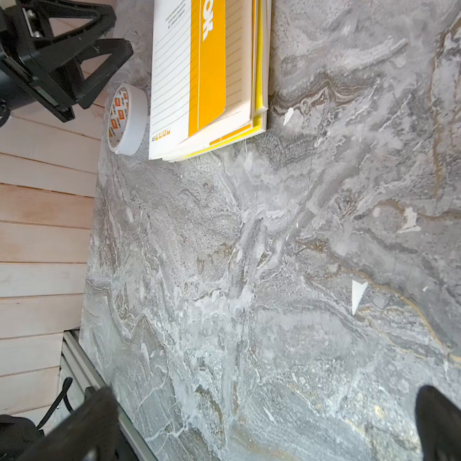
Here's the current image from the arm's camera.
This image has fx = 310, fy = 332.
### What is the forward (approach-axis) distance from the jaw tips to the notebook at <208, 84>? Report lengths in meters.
Estimated 0.217 meters.

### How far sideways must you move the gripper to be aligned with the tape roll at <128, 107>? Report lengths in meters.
About 0.198 meters left, I think.

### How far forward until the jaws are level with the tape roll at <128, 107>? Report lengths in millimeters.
386 millimeters along the approach axis.

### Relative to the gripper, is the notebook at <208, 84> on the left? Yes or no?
yes

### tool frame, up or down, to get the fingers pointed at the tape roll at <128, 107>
Move the gripper up.

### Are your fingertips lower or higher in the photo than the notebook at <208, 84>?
The fingertips are lower in the photo.

